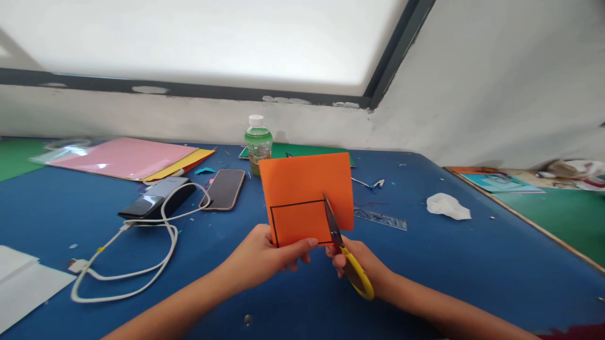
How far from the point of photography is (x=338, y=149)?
0.611 m

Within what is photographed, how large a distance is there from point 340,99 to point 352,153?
270 millimetres

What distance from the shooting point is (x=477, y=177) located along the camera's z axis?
82.1 centimetres

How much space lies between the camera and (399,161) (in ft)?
1.956

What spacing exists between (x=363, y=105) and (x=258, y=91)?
36.0cm

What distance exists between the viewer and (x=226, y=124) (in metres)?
0.537

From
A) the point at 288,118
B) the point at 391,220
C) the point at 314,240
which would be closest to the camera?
the point at 314,240

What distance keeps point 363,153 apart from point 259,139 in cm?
48.9

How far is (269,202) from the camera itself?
0.576 feet

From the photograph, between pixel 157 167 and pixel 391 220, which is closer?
pixel 391 220

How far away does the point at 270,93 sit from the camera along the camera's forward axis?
474 mm

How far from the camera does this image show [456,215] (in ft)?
1.267

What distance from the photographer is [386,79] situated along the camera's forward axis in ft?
1.492

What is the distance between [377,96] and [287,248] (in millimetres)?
621

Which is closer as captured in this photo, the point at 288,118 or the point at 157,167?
the point at 157,167

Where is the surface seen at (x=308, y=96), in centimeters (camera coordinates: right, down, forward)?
(4.1, -32.4, 48.6)

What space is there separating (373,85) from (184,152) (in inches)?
27.69

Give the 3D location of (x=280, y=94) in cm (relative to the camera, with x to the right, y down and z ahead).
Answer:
(-4.9, -32.7, 47.6)

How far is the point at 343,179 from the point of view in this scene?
17.6cm

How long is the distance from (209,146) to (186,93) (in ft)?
0.736

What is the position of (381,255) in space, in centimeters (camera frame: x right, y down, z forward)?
(17.1, 22.1, 29.7)

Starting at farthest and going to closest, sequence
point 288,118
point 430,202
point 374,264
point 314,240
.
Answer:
1. point 288,118
2. point 430,202
3. point 374,264
4. point 314,240
